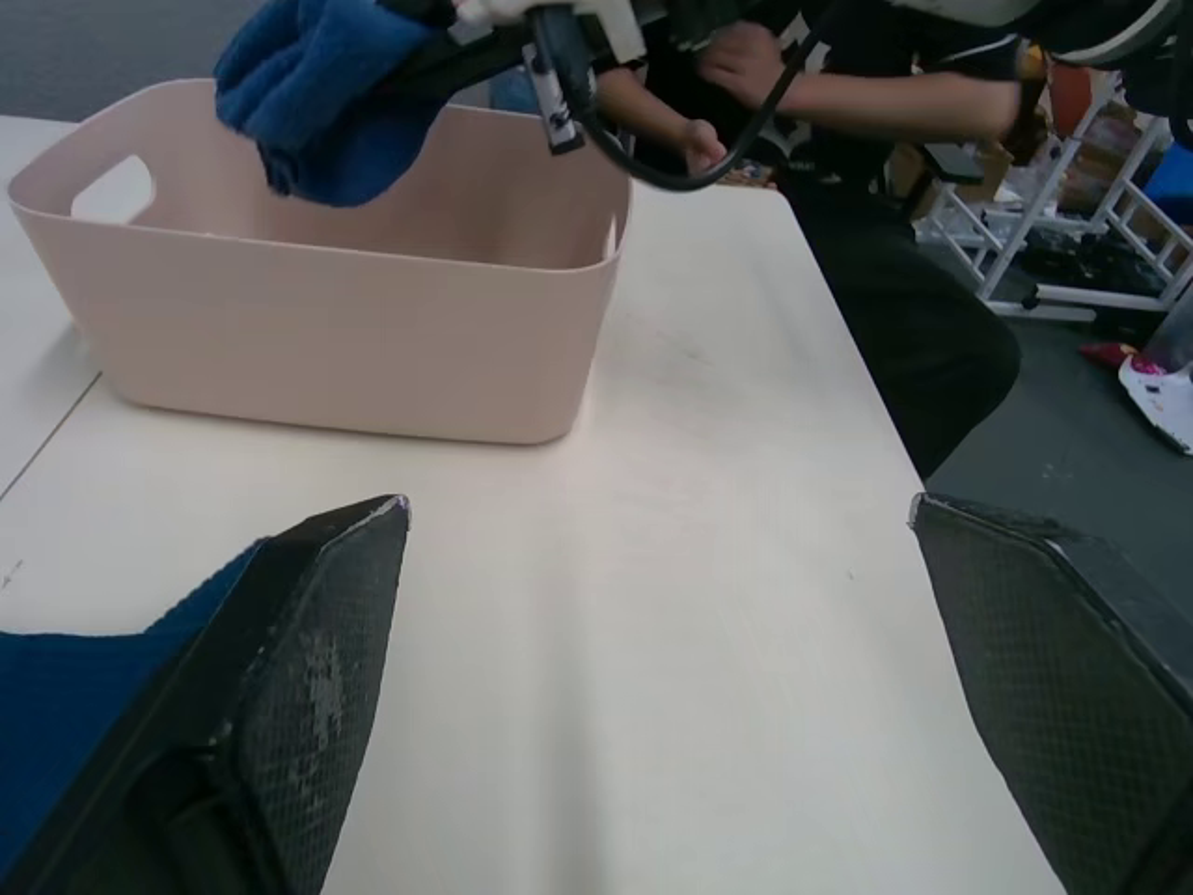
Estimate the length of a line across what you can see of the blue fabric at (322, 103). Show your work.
True size: about 8.1 cm
Opposite edges: (217, 103), (440, 103)
Size in the image = 440 - 217 = 223 px
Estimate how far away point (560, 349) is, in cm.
29.6
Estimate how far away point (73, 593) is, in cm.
25.2
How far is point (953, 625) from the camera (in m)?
0.09
